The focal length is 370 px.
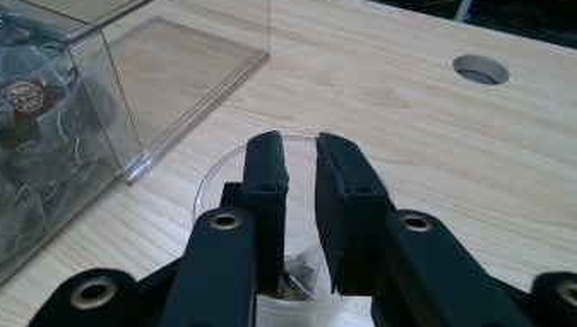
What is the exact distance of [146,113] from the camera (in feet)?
0.774

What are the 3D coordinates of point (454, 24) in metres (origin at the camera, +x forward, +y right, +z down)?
(0.414, 0.182, -0.153)

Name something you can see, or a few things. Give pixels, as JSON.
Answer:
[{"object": "cup", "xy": [211, 180]}, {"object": "tea bag", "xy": [300, 278]}]

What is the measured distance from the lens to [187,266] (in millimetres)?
60

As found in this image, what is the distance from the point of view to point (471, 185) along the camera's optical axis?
26.0 centimetres

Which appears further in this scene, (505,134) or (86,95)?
(505,134)

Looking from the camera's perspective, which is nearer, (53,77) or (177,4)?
(53,77)

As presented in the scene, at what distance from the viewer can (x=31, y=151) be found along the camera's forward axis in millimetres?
183

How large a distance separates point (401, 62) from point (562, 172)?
0.159 m

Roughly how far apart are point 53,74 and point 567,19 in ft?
7.359

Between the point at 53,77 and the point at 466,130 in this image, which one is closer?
the point at 53,77

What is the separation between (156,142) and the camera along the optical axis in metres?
0.258

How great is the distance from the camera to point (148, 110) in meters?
0.236

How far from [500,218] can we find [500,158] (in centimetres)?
5.7

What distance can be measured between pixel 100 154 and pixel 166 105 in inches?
2.19

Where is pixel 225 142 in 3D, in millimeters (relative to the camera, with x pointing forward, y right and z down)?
(279, -48, -16)

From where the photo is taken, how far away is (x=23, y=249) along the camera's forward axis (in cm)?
19.9

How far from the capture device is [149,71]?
8.79 inches
